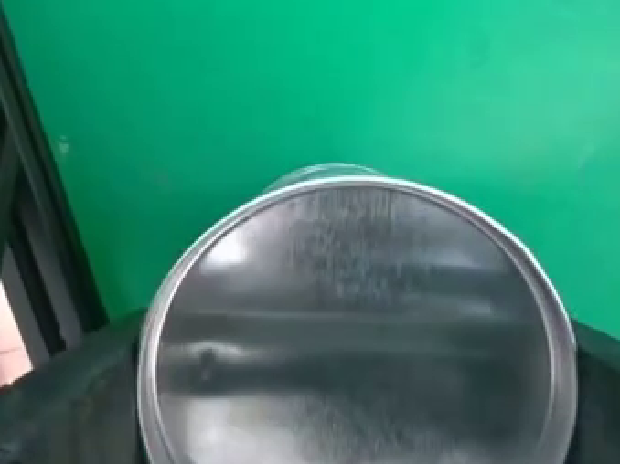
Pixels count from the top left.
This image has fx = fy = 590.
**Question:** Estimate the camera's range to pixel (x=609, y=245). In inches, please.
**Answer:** 7.4 inches

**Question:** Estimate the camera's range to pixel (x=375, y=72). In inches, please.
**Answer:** 7.1 inches

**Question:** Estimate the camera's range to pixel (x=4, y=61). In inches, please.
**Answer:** 6.6 inches

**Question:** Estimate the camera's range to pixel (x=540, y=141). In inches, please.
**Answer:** 7.2 inches

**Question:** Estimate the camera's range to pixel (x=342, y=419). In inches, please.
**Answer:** 3.6 inches

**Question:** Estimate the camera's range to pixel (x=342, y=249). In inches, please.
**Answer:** 3.6 inches

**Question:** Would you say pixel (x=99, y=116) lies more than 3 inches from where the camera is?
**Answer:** Yes

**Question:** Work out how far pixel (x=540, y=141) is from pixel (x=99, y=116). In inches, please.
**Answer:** 5.4 inches

